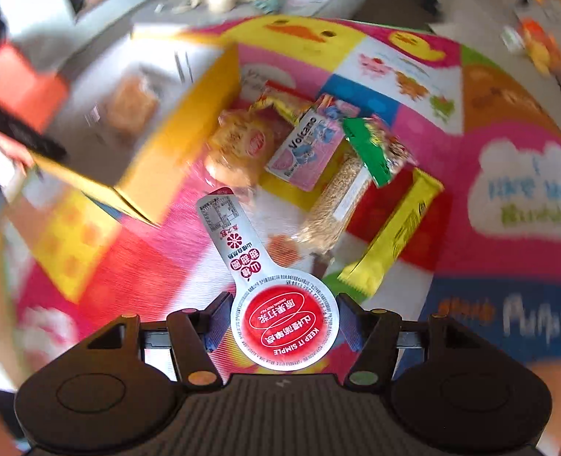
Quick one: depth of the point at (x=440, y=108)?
302 mm
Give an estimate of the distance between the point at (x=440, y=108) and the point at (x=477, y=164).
122 mm
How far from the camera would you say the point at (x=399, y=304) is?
205 mm
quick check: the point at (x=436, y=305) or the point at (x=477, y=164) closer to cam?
the point at (x=436, y=305)
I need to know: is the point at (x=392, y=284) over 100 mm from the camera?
yes
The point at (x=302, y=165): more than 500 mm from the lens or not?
no
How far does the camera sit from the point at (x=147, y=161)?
178 mm
